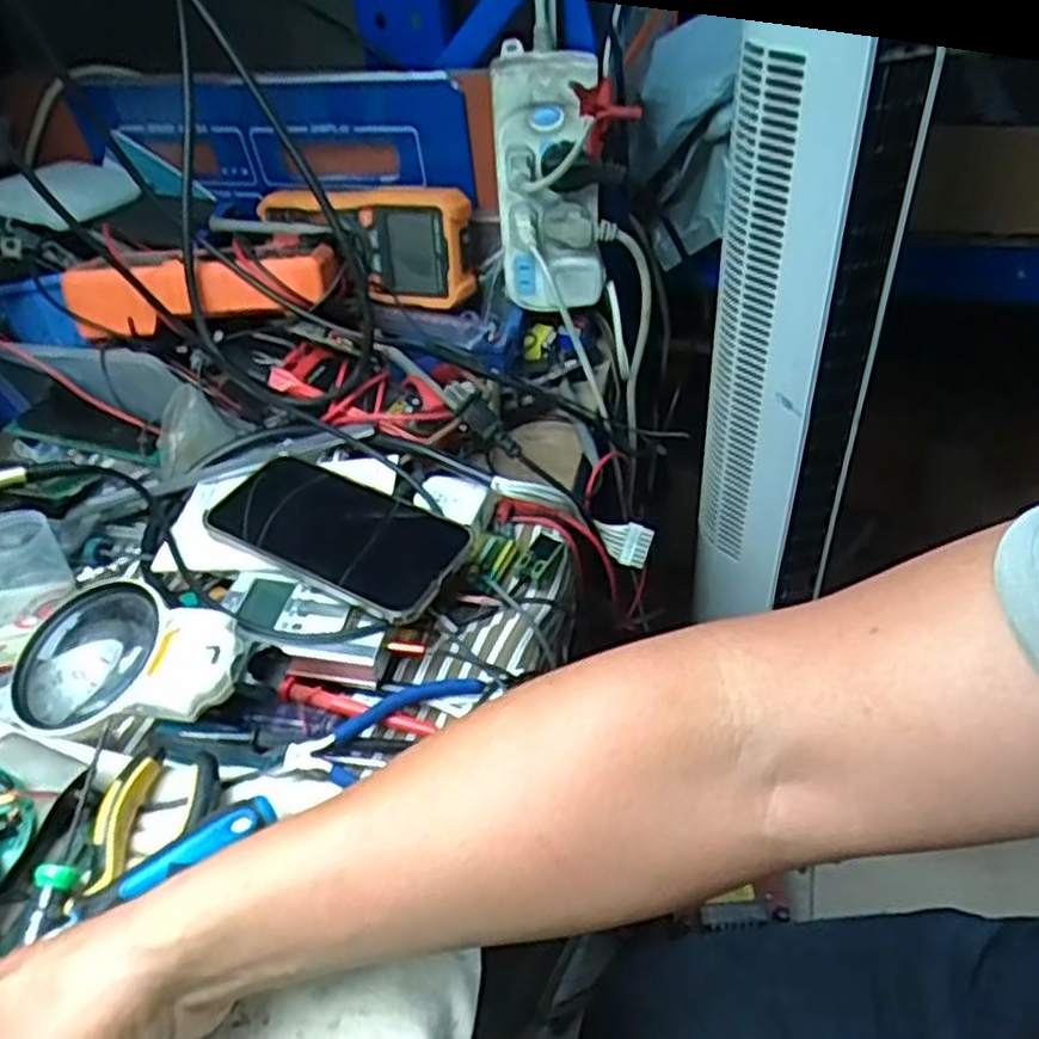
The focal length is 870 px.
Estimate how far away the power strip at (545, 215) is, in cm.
63.1
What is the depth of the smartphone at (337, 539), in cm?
53.7
